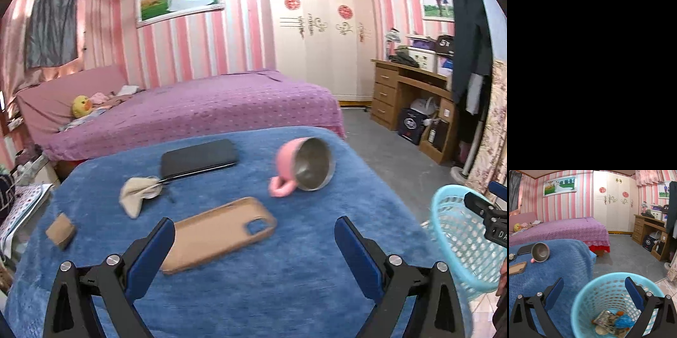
From where this photo was taken, how far away is the surface at x=543, y=282? Use centimeters. Round it.
Answer:
19
From the camera's point of view, is the purple bed @ x=567, y=230 more than 60 centimeters away?
Answer:
Yes
Compute the depth difference, the surface at x=600, y=264 minus the surface at x=583, y=320. Use centimeters. Round it.
Answer:
94
How far is the light-blue basket @ x=580, y=300 from where the picture was taken? Use centimeters. Round it.
Answer:
16
Are the camera and the surface at x=562, y=193 separated by more than 120 centimeters?
Answer:
Yes
Which is closer to the camera if you compare the surface at x=626, y=208 and the surface at x=551, y=304?
Answer:
surface at x=551, y=304
From where this photo was taken, how far away is the surface at x=599, y=202? Use centimeters. Round it.
Answer:
196
Measure the straight-line distance from the purple bed @ x=567, y=230 to the surface at x=583, y=320. Use centimeters. Round it.
Answer:
96
